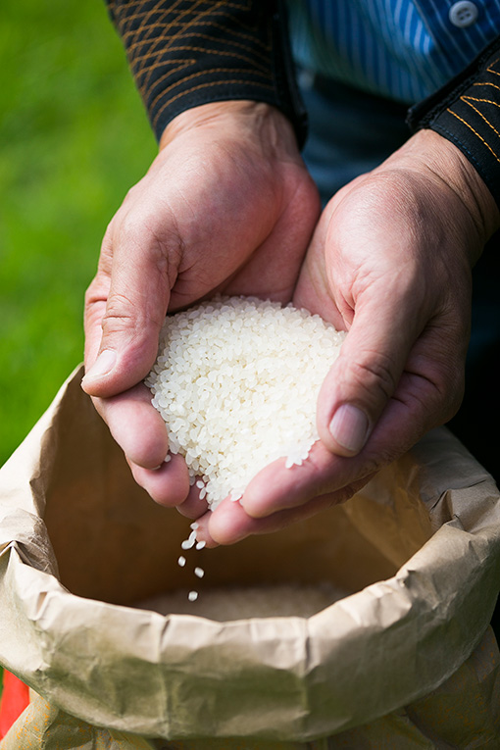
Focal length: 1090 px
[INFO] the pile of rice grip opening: 98 millimetres
